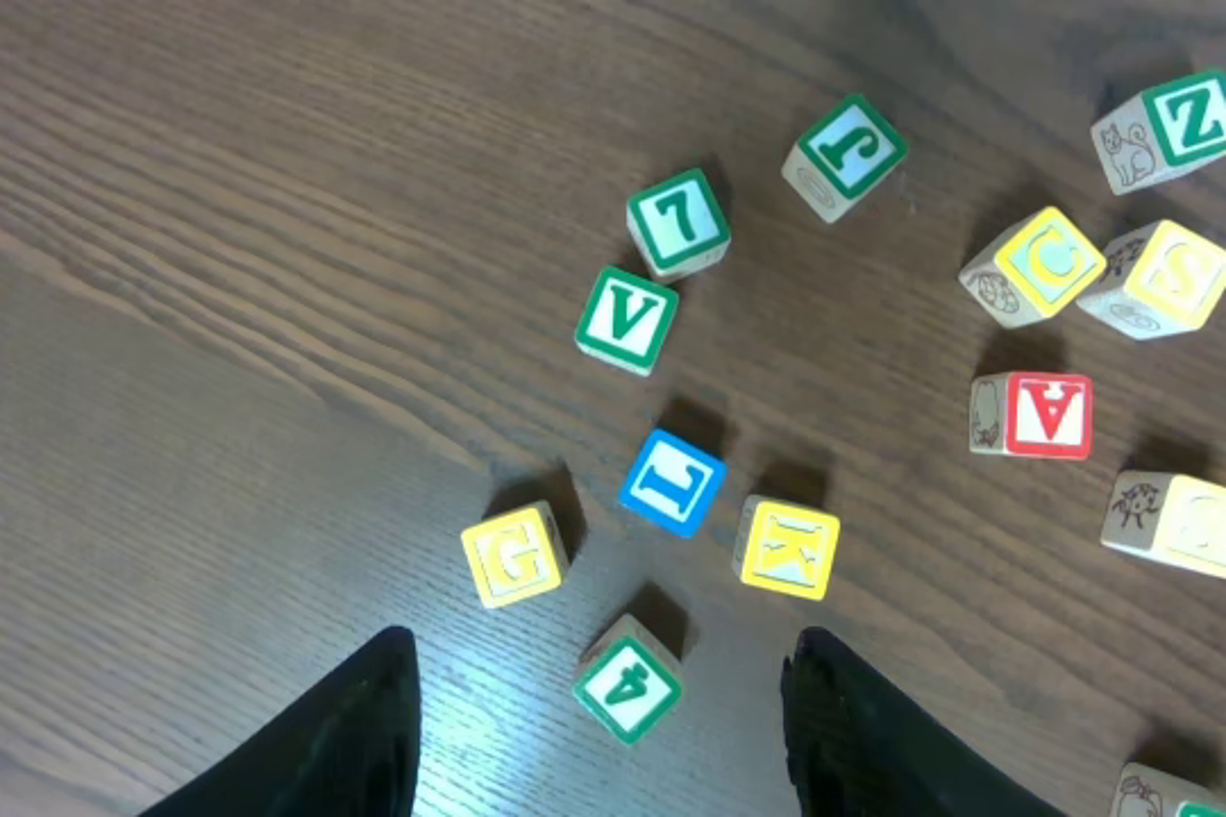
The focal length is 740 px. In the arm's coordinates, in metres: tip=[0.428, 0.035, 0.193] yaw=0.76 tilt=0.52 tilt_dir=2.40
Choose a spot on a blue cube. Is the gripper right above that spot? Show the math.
Blue cube: at (673, 484)
Spot straight below the gripper: (611, 526)
Error right in the picture ≈ 0.023 m
Error up in the picture ≈ 0.018 m
Picture right, in the arm's axes = (cos(yaw), sin(yaw)) = (cos(0.76), sin(0.76)) = (0.725, 0.689)
Picture up, in the arm's axes = (-sin(yaw), cos(yaw)) = (-0.689, 0.725)
Move = error right · picture right + error up · picture up = 0.023 · (0.725, 0.689) + 0.018 · (-0.689, 0.725) = (0.004, 0.029) m
Target = tip + move = (0.428, 0.035) + (0.004, 0.029) = (0.432, 0.064) m
Length of the move = √(0.004² + 0.029²) = 0.029 m
Lined up (within 0.02 m)? 0.029 ≥ 0.02, so no
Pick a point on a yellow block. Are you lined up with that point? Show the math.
Yellow block: at (511, 543)
Spot straight below the gripper: (611, 526)
Error right in the picture ≈ -0.035 m
Error up in the picture ≈ -0.004 m
Picture right, in the arm's axes = (cos(yaw), sin(yaw)) = (cos(0.76), sin(0.76)) = (0.725, 0.689)
Picture up, in the arm's axes = (-sin(yaw), cos(yaw)) = (-0.689, 0.725)
Move = error right · picture right + error up · picture up = -0.035 · (0.725, 0.689) + (-0.004) · (-0.689, 0.725) = (-0.023, -0.027) m
Target = tip + move = (0.428, 0.035) + (-0.023, -0.027) = (0.405, 0.008) m
Length of the move = √((-0.023)² + (-0.027)²) = 0.035 m
Lined up (within 0.02 m)? 0.035 ≥ 0.02, so no
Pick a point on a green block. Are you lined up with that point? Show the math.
Green block: at (627, 316)
Spot straight below the gripper: (611, 526)
Error right in the picture ≈ 0.005 m
Error up in the picture ≈ 0.078 m
Picture right, in the arm's axes = (cos(yaw), sin(yaw)) = (cos(0.76), sin(0.76)) = (0.725, 0.689)
Picture up, in the arm's axes = (-sin(yaw), cos(yaw)) = (-0.689, 0.725)
Move = error right · picture right + error up · picture up = 0.005 · (0.725, 0.689) + 0.078 · (-0.689, 0.725) = (-0.050, 0.060) m
Target = tip + move = (0.428, 0.035) + (-0.050, 0.060) = (0.378, 0.095) m
Length of the move = √((-0.050)² + 0.060²) = 0.078 m
Lined up (within 0.02 m)? 0.078 ≥ 0.02, so no
